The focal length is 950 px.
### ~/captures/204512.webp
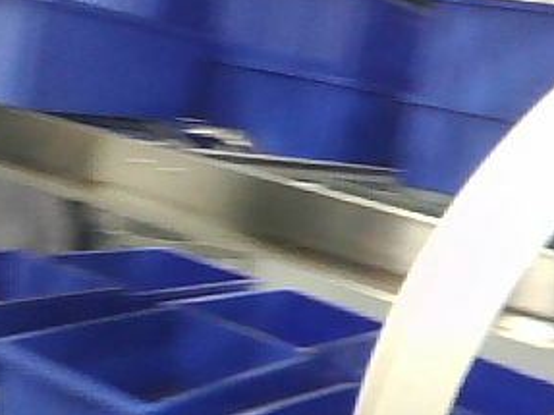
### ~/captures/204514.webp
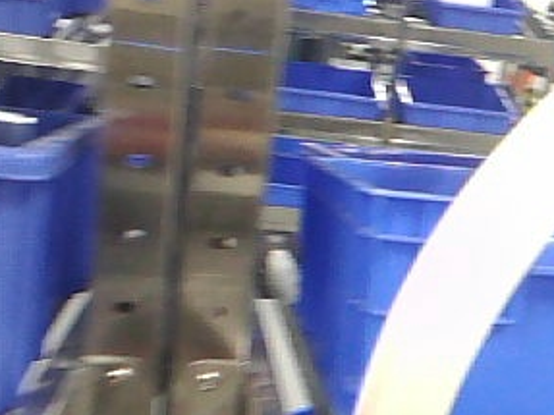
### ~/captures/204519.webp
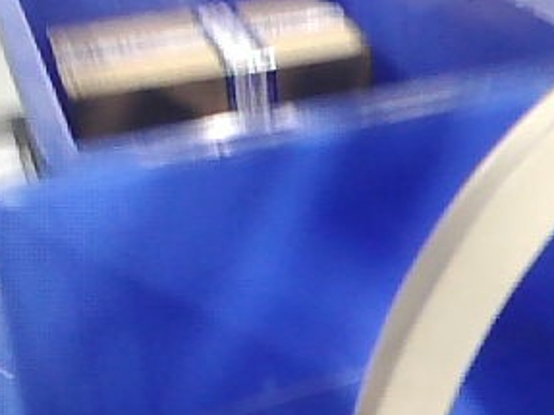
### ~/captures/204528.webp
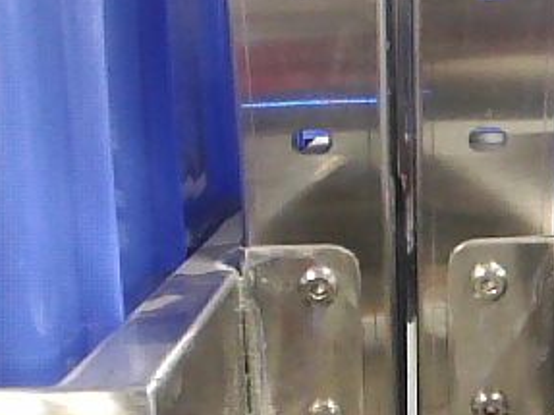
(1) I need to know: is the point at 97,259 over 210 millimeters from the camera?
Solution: Yes
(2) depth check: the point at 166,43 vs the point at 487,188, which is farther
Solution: The point at 166,43 is deeper.
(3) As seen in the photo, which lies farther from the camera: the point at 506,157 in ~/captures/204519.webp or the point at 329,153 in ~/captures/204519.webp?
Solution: The point at 329,153 in ~/captures/204519.webp, I'd say.
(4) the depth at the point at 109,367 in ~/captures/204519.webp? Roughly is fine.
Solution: It's about 485 millimeters away.
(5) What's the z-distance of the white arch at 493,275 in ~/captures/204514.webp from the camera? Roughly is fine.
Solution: I'd estimate 94 millimeters.
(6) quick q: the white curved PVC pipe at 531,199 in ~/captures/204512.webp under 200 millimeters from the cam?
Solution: Yes
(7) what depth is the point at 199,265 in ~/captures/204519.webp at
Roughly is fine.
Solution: 485 millimeters, roughly.
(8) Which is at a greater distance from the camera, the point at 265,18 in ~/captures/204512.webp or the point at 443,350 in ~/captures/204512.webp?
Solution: The point at 265,18 in ~/captures/204512.webp is the more distant one.
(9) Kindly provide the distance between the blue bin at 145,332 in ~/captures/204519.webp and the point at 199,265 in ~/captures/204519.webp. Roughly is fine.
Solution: They're about 43 millimeters apart.
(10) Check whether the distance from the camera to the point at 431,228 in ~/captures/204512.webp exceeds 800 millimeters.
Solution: Yes
